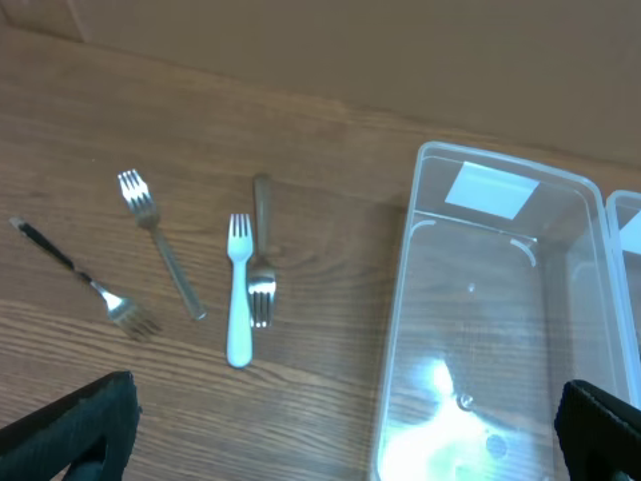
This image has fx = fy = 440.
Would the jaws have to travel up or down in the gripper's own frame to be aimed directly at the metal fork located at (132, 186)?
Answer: down
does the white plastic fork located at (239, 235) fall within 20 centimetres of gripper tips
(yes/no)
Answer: no
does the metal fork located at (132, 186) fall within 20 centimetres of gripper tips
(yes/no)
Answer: no
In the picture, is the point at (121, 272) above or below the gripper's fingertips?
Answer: above
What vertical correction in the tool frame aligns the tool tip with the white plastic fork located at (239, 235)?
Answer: down by 12.0 centimetres
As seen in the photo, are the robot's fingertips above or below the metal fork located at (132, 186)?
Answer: below
